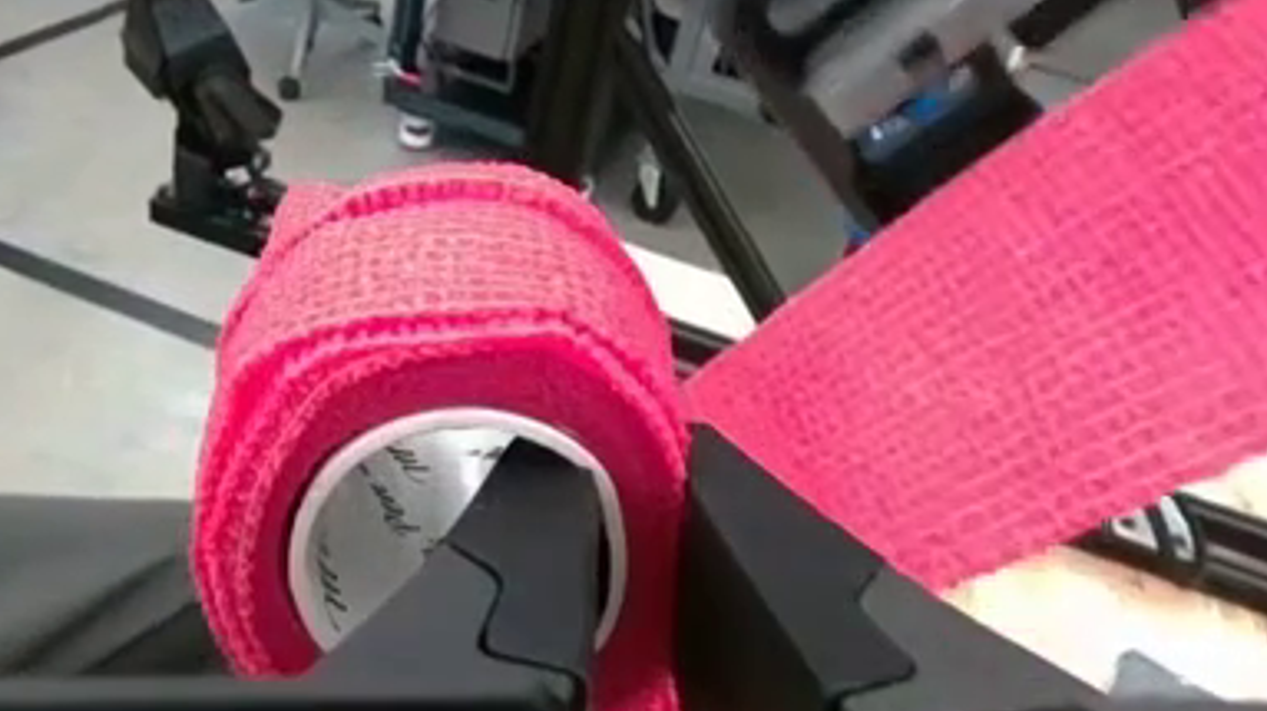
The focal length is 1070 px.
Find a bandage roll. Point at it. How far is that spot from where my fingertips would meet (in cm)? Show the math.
Where the fingertips would meet: pixel (635, 458), depth ≈ 10.9 cm
Bandage roll: pixel (441, 325), depth ≈ 9.1 cm
Forward = object depth - fingertip depth = 9.1 - 10.9 = -1.8 cm
Right of the fingertips ≈ -1.8 cm
Down from the fingertips ≈ -1.4 cm
Distance = √(forward² + right² + down²) = √((-1.8)² + (-1.8)² + (-1.4)²) = 2.9 cm
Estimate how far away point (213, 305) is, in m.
2.137
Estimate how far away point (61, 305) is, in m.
2.046
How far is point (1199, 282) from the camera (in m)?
0.114
